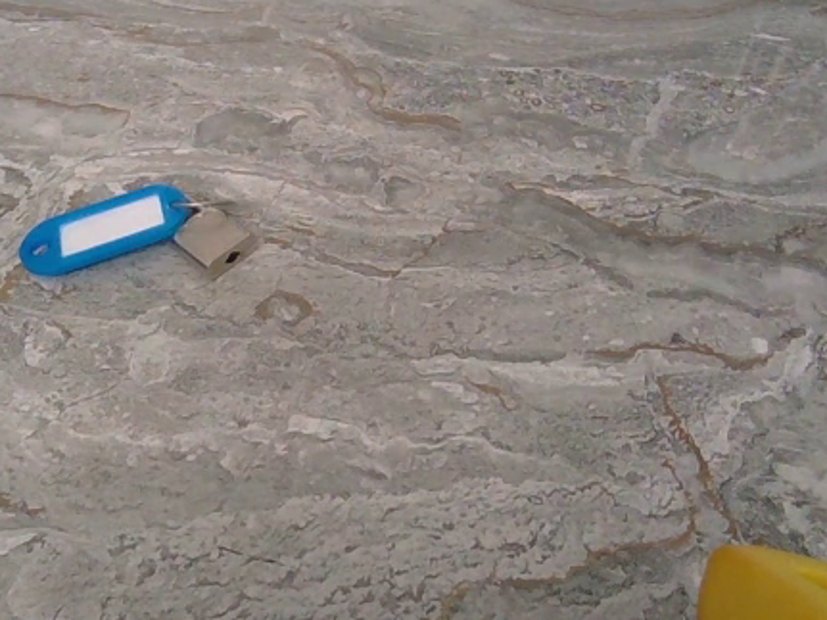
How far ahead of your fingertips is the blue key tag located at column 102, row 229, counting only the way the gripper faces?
Moving straight along its axis, the tool tip reaches the level of the blue key tag located at column 102, row 229 after 13.0 cm.
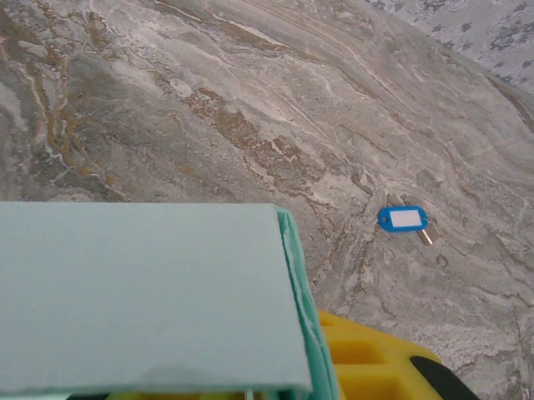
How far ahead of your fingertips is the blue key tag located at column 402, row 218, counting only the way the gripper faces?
Moving straight along its axis, the tool tip reaches the level of the blue key tag located at column 402, row 218 after 17.9 cm.
